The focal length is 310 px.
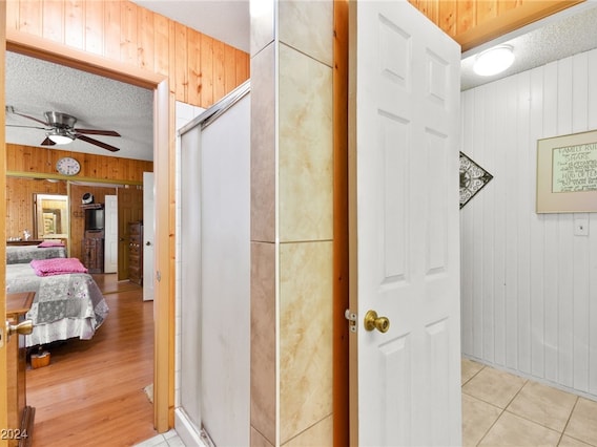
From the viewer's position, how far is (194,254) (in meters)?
1.79

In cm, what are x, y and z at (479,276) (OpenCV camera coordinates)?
(160, 47, 268)

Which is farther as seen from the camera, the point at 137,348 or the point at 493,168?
the point at 137,348

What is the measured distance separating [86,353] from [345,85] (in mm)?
3557

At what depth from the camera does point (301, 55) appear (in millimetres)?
923

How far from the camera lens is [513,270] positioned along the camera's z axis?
2.49 metres

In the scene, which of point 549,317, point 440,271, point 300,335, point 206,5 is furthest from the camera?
point 549,317

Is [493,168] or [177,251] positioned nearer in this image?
[177,251]

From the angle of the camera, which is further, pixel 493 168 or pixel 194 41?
pixel 493 168

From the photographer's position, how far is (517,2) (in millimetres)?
1116

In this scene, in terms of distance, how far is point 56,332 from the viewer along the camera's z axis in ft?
9.67

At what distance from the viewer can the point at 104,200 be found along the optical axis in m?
7.38

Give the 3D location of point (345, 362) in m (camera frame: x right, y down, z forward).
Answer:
(0.16, 0.48, 1.06)

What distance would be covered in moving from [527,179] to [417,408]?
6.99ft

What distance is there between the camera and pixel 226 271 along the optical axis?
1451 mm

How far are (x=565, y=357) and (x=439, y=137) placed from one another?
215 centimetres

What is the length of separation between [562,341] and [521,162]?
1397 mm

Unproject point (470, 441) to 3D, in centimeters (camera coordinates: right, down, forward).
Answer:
(99, 126, 175)

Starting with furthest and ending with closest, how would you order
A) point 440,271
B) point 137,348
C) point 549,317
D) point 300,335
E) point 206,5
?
point 137,348, point 549,317, point 206,5, point 440,271, point 300,335

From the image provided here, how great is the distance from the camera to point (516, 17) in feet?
3.66

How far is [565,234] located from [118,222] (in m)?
7.12

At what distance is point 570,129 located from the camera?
219 centimetres

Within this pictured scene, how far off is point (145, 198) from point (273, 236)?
4.96 m
